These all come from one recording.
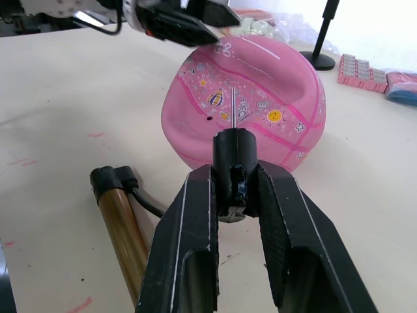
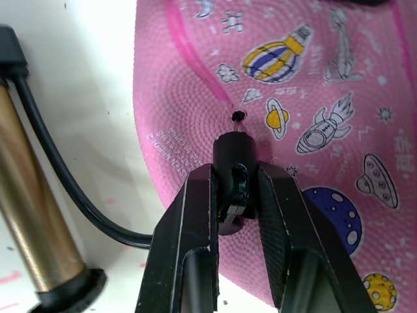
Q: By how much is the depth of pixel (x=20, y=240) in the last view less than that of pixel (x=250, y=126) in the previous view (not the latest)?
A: 6.0 centimeters
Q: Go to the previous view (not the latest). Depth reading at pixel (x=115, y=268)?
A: Roughly 22.2 centimeters
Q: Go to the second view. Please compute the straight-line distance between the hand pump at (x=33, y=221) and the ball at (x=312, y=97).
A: Roughly 16.9 centimeters
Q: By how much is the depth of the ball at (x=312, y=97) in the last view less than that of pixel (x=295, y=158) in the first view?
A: 12.2 centimeters
